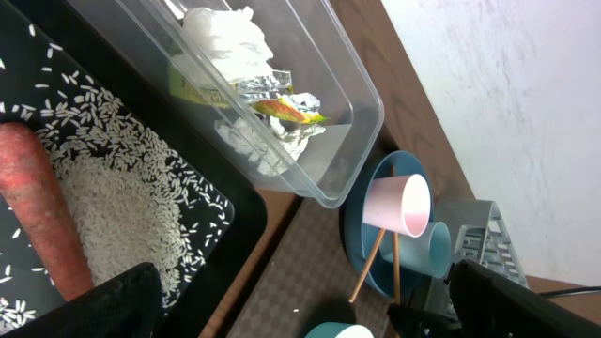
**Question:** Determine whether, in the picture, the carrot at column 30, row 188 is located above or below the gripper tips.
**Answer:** The carrot at column 30, row 188 appears above the gripper tips in the picture.

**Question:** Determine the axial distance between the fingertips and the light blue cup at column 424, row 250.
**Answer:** It's 23.7 cm.

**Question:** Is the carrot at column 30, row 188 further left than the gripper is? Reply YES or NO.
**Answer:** YES

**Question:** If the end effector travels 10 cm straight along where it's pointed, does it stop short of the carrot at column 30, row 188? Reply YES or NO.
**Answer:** NO

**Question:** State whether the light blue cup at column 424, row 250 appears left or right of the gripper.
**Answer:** Confirmed: right.

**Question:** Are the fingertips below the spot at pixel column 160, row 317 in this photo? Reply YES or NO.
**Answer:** NO.

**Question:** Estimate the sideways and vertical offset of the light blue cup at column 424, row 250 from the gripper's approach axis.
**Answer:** Move 15.8 cm to the right and 19.4 cm down.

